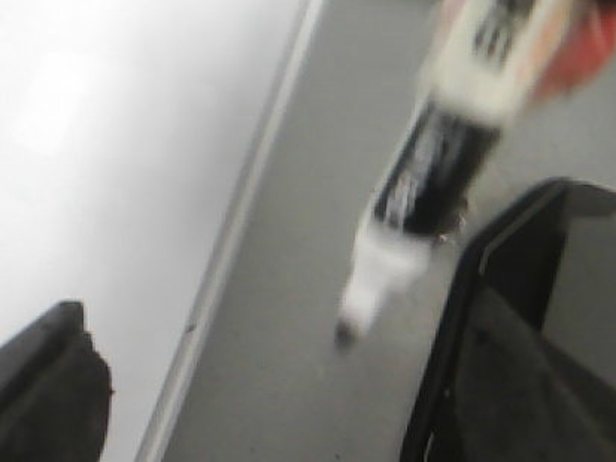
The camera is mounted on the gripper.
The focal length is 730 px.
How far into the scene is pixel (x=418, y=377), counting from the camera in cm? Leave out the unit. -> 106.6
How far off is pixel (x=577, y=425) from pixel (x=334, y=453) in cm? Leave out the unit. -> 100.8
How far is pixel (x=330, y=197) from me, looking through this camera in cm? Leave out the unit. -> 112.2
